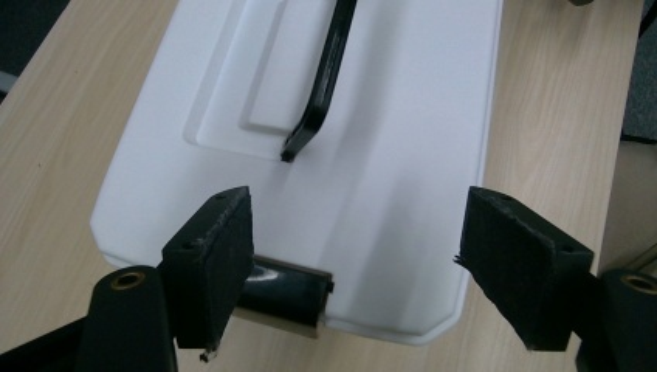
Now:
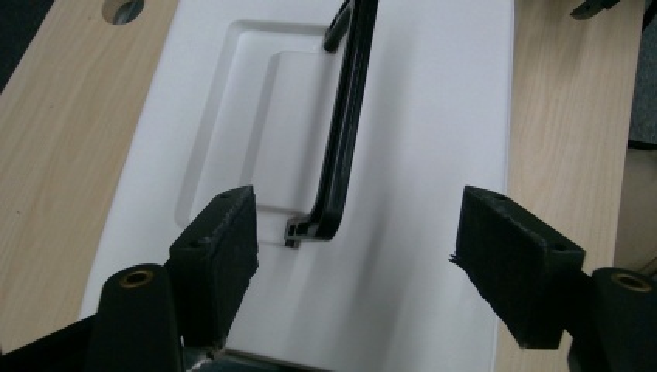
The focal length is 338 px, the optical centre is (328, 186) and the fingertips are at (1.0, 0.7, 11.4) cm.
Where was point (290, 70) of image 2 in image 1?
[296, 10]
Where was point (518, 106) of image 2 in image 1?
[516, 84]
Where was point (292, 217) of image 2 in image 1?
[288, 136]
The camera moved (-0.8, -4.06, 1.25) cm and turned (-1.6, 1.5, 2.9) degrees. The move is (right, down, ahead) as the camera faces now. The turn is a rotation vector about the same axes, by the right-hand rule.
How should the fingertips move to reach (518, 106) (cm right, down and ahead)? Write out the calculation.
Match in image 1: (516, 84)
Lens distortion: small
Corrected for the turn = (516, 84) rotated by (1.6, -1.5, -2.9) degrees = (501, 66)
Shift in y = 66 - 106 = -40 px
Pixels from centre = 66 - 186 = -120 px
Depth = (focal length × move down - pixels from centre × move ahead) / shift = (338 × (-4.06) - (-120) × 1.25) / (-40) = (-1372.28 - (-150)) / (-40) = -1222.28 / (-40) = 30.6 cm
Right of the camera ≈ 17.4 cm
Down from the camera ≈ -7.3 cm
Offset = (right, down, depth) - fingertips = (17.4, -7.3, 30.6) - (1.0, 0.7, 11.4) = (16.4, -8.0, 19.2) cm
If I closed now, would that point be between the fingertips? no
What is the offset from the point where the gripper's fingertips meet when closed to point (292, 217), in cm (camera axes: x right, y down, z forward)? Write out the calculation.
Match in image 1: (288, 136)
Lens distortion: small
Corrected for the turn = (288, 136) rotated by (1.6, -1.5, -2.9) degrees = (276, 128)
Shift in y = 128 - 217 = -89 px
Pixels from centre = 128 - 186 = -58 px
Depth = (focal length × move down - pixels from centre × move ahead) / shift = (338 × (-4.06) - (-58) × 1.25) / (-89) = (-1372.28 - (-72.5)) / (-89) = -1299.78 / (-89) = 14.6 cm
Right of the camera = (x - centre x) × depth / focal length = (292 - 328) × 14.6 / 338 = -1.6 cm
Down from the camera = (y - centre y) × depth / focal length = (217 - 186) × 14.6 / 338 = 1.3 cm
Offset = (right, down, depth) - fingertips = (-1.6, 1.3, 14.6) - (1.0, 0.7, 11.4) = (-2.6, 0.6, 3.2) cm
If I closed now, would that point be between the fingertips? no
